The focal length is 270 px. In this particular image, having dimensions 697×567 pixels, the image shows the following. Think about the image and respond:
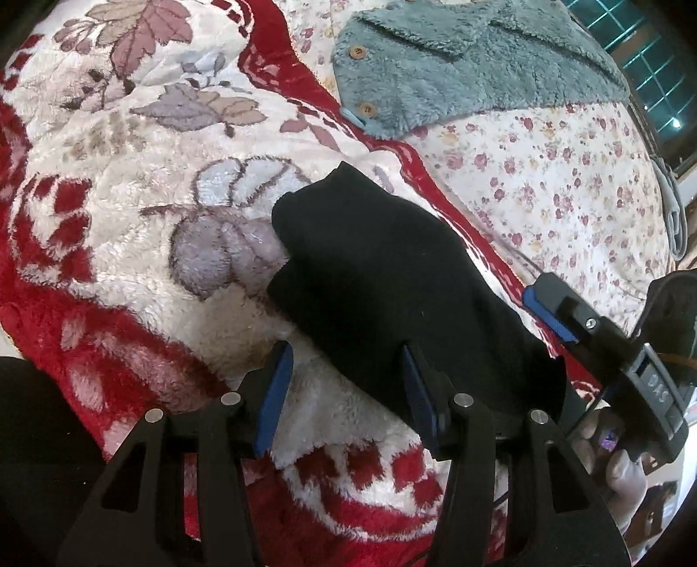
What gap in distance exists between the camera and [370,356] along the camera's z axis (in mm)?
132

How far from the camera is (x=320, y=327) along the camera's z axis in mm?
134

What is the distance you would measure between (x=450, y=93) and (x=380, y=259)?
0.36 metres

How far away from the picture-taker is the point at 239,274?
0.419ft

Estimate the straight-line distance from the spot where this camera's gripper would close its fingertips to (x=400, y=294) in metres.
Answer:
0.05

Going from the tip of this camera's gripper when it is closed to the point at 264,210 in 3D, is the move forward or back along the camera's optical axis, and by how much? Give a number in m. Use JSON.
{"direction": "forward", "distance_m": 0.025}

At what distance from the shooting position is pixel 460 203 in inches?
16.44

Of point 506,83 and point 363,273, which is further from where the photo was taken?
point 506,83

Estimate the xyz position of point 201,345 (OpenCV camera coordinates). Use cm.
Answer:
(-6.3, 2.6, 10.3)

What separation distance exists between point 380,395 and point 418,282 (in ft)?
0.23

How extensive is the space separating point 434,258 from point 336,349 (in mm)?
87

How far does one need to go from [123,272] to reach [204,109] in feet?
0.58

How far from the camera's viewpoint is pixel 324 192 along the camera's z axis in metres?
0.15

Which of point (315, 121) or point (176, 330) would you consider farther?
point (315, 121)

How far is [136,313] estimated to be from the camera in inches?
3.64

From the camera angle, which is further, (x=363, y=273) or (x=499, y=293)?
(x=499, y=293)

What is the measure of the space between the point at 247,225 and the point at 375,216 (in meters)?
0.08

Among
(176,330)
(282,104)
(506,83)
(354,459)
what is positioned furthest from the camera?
(506,83)

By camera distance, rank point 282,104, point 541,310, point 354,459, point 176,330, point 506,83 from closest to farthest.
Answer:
point 176,330, point 354,459, point 541,310, point 282,104, point 506,83

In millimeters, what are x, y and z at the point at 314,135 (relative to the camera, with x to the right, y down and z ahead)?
(-31, -153, 241)

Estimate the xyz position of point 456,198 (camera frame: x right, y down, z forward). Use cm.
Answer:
(19.1, -14.9, 41.5)

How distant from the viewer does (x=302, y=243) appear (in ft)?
0.45

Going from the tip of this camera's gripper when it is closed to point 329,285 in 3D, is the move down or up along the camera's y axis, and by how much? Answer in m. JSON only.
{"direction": "up", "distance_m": 0.035}

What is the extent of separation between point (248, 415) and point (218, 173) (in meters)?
0.15

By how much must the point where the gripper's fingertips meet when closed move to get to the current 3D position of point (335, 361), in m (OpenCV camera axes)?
(-0.005, 0.004, 0.005)

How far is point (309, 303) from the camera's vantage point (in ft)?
0.44

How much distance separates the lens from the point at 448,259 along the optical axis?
17.3 centimetres
